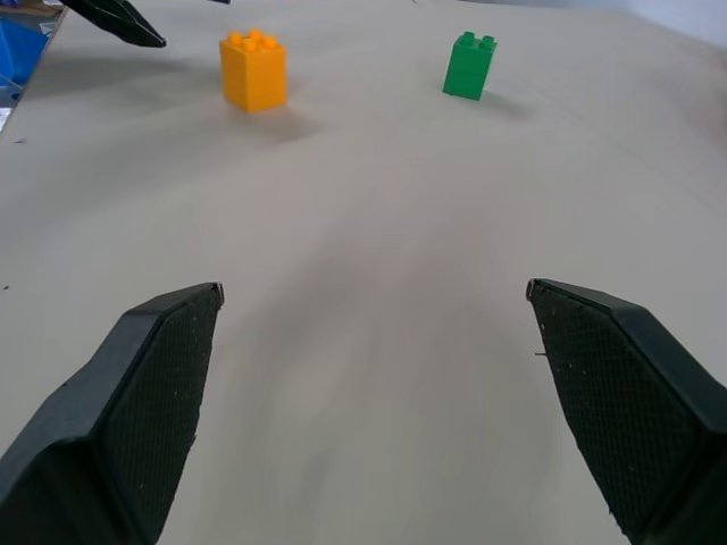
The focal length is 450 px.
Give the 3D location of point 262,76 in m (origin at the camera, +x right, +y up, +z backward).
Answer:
(-0.061, 0.127, -0.292)

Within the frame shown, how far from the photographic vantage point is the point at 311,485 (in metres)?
0.13

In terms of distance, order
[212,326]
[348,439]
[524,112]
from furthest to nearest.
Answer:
[524,112] → [348,439] → [212,326]

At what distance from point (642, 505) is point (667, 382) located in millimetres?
19

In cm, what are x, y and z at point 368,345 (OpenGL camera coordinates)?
(0.4, -2.8, -17.0)

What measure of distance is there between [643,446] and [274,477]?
0.317 ft

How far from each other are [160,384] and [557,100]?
0.43 meters

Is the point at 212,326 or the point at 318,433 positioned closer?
the point at 212,326

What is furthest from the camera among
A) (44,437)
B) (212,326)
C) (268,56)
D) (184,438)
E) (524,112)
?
(524,112)

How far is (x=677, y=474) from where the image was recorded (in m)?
0.06

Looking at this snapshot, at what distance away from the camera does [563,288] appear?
90 millimetres

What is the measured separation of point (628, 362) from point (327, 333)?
11.7 centimetres

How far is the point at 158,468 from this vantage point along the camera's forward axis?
0.222 feet

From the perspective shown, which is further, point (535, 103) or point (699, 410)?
point (535, 103)

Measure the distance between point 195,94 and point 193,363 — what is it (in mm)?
287

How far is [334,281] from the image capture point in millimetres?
194

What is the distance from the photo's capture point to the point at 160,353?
70mm

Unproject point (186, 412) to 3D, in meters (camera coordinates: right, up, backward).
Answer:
(-0.030, -0.025, -0.080)

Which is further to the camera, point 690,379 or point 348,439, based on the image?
point 348,439

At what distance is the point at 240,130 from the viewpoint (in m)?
0.29

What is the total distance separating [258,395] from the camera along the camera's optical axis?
147 mm

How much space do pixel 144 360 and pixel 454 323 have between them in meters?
0.14

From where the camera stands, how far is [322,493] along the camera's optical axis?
127 millimetres
